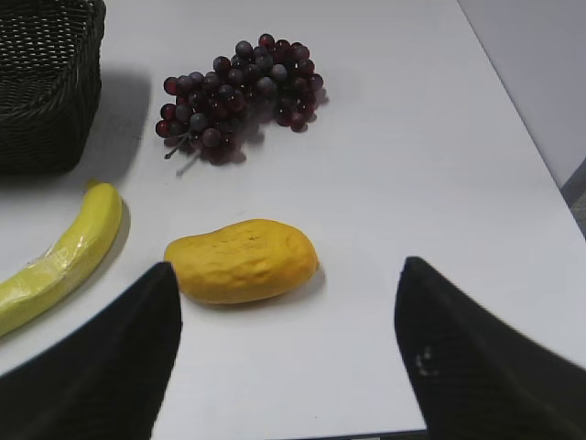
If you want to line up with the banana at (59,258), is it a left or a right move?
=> That's left.
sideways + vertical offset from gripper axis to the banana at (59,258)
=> It's 172mm left and 107mm down in the gripper's frame.
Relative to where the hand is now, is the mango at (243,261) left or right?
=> The mango at (243,261)? left.
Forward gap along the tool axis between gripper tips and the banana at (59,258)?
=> 202mm forward.
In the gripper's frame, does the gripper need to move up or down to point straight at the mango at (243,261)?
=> In the gripper's own frame, the vertical direction toward the mango at (243,261) is down.
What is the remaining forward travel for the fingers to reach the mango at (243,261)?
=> 177mm along the approach axis.
